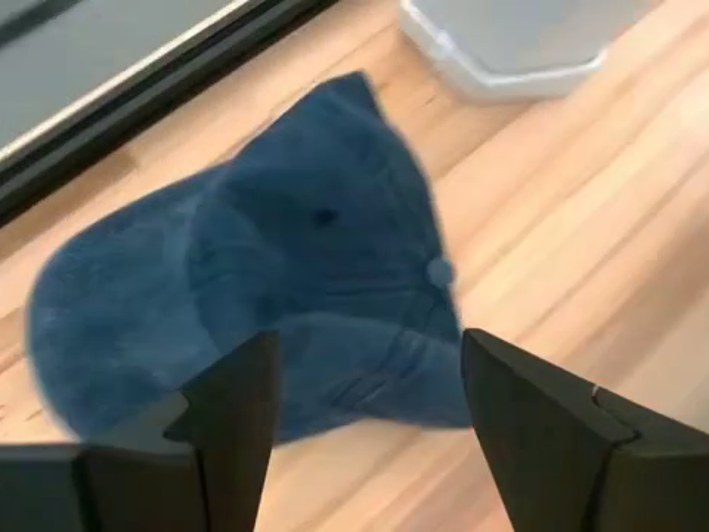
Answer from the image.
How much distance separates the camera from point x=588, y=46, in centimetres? about 27.9 cm
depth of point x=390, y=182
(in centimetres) about 23.4 cm
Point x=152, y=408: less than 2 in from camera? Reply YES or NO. NO
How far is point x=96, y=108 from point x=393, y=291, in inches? about 7.4 in
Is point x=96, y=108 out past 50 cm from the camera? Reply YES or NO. NO
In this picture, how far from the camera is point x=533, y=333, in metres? about 0.260 m
